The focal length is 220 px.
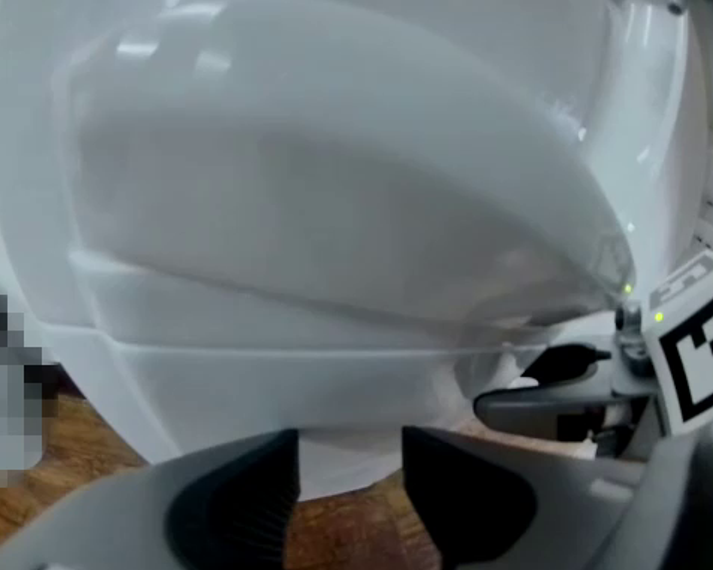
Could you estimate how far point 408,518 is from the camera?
0.252m

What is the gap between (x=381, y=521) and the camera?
240 mm

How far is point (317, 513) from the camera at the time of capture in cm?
22.8

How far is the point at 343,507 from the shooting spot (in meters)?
0.246

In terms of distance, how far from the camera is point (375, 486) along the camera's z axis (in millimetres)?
290
